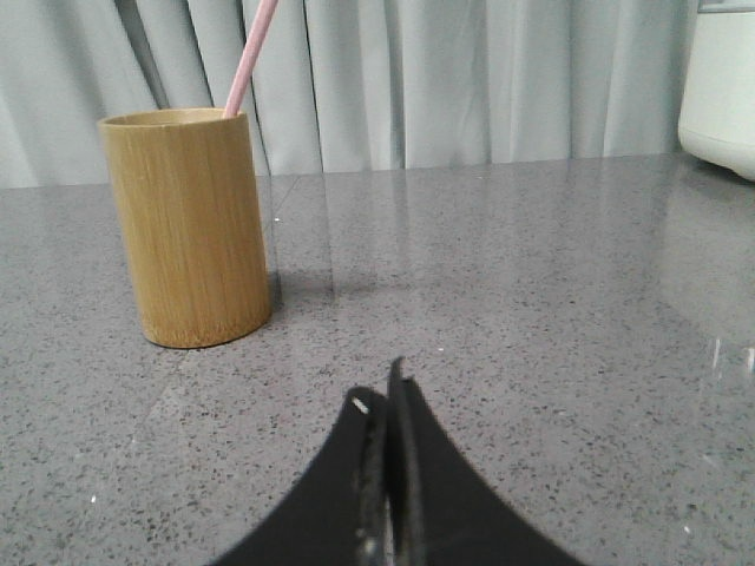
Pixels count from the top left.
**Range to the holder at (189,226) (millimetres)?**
Somewhere near 319 millimetres.

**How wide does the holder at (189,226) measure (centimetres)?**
7.7 centimetres

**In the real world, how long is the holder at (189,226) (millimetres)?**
Around 151 millimetres long.

